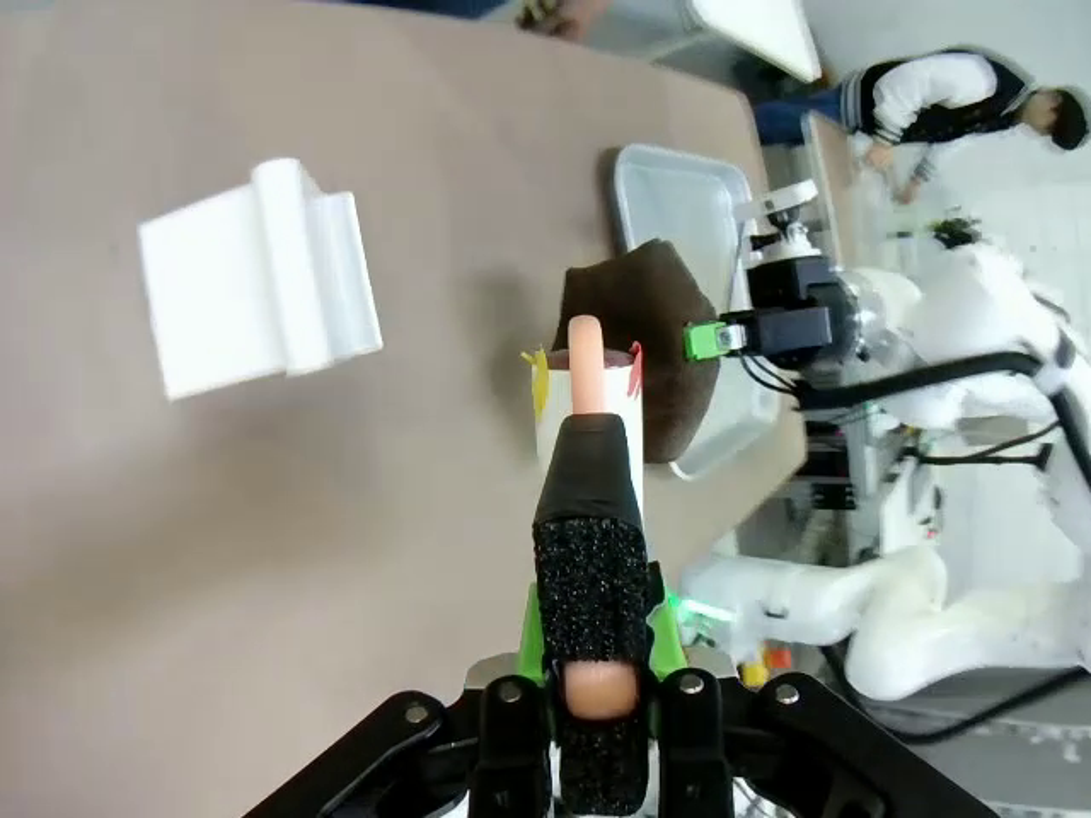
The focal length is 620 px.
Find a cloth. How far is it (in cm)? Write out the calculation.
Pixel: (641, 293)
Edge pixels: (588, 268), (707, 411)
Size in the image = sqrt((707 - 588)^2 + (411 - 268)^2) = 186 px
Actual size: about 13.2 cm
Depth = focal length * actual size / size in the image = 620 * 13.2 / 186 = 44.0 cm
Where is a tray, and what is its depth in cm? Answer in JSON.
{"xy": [675, 196], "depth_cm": 69.0}
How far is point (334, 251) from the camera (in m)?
0.333
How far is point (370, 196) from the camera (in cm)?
41.1
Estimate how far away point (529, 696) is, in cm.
9.9
